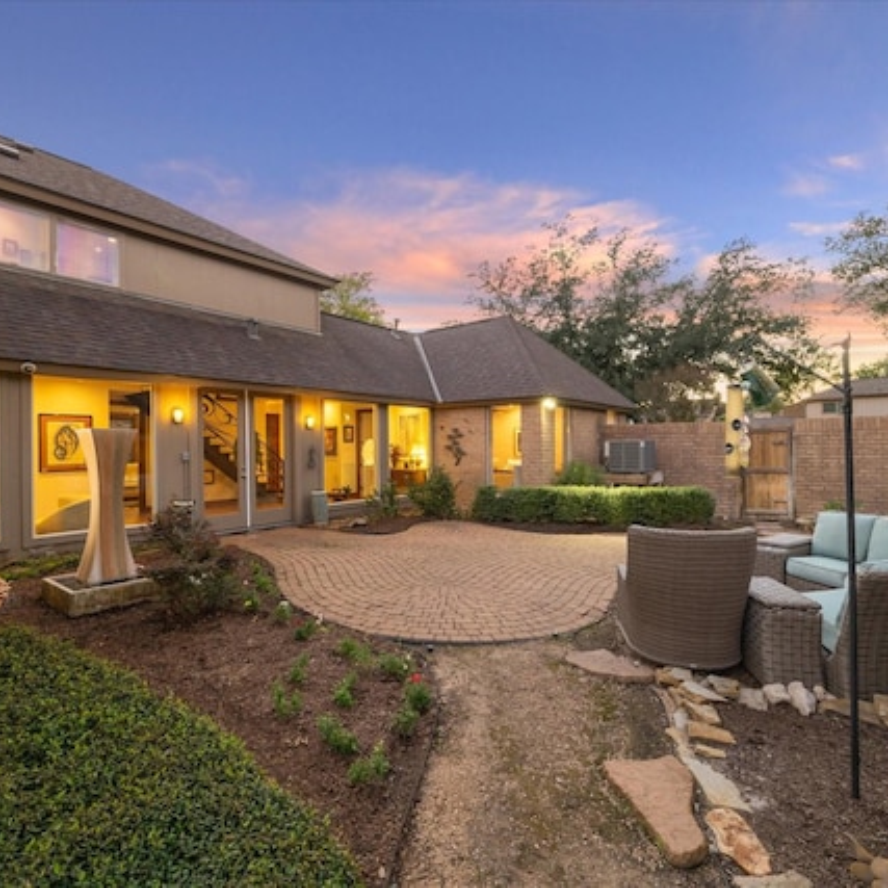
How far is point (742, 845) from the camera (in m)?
2.174
